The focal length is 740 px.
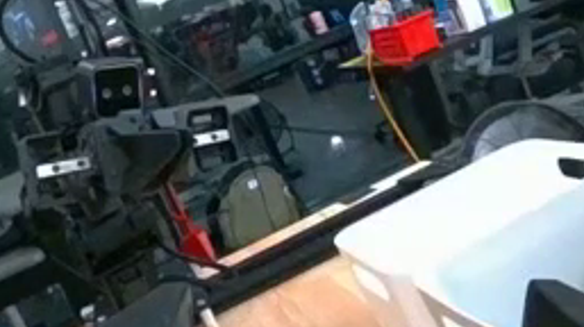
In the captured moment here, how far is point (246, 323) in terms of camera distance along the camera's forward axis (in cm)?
70.6

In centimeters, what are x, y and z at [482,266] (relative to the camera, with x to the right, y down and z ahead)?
(12.2, 6.6, 46.9)

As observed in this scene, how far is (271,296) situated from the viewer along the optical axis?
2.451ft

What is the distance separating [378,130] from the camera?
3.900 m

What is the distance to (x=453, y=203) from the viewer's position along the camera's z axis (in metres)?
0.619

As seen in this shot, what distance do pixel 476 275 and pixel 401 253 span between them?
14.2 centimetres

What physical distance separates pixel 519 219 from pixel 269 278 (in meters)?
0.361

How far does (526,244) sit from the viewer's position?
18.80 inches

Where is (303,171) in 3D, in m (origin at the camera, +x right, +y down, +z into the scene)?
(0.059, 0.043, 3.833)

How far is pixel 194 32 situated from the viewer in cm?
384.7

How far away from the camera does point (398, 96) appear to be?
3.257 m

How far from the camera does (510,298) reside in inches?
18.72

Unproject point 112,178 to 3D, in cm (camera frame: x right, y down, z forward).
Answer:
(-13.5, 1.1, 55.5)

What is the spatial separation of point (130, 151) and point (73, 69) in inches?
3.81

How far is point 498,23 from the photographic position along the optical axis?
291.8 centimetres
